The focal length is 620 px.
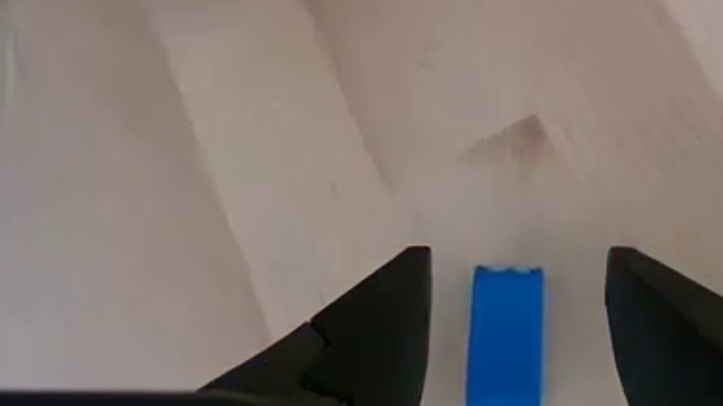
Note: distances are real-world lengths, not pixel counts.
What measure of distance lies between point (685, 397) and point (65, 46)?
20.8 centimetres

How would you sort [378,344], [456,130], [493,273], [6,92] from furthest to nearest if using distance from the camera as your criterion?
[6,92] > [456,130] > [493,273] > [378,344]

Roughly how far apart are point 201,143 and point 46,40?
2.65 inches

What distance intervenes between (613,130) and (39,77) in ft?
0.593

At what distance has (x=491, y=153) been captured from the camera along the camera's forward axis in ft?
0.553

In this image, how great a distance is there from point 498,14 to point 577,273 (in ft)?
0.251

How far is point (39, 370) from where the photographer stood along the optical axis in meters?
0.202

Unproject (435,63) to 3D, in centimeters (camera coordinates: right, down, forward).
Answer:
(2.2, -4.0, 17.6)

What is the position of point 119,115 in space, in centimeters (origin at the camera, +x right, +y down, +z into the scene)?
(-7.4, -2.8, 20.4)

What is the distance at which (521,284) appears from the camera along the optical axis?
5.84 inches

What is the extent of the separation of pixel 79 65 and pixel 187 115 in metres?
0.043

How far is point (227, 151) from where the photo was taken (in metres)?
0.192

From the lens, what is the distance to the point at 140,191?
199 mm

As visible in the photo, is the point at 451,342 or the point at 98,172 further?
the point at 98,172

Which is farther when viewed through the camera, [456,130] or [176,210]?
[176,210]

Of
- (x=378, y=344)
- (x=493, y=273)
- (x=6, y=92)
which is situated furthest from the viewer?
(x=6, y=92)

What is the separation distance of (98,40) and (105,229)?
61 millimetres

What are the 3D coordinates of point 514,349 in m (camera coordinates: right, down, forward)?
(0.036, 0.034, 0.142)

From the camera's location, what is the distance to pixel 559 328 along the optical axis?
0.159 meters

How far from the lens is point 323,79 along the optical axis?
186mm

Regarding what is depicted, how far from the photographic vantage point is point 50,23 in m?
0.216

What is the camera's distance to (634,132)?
0.517ft

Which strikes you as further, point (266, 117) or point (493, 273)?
point (266, 117)
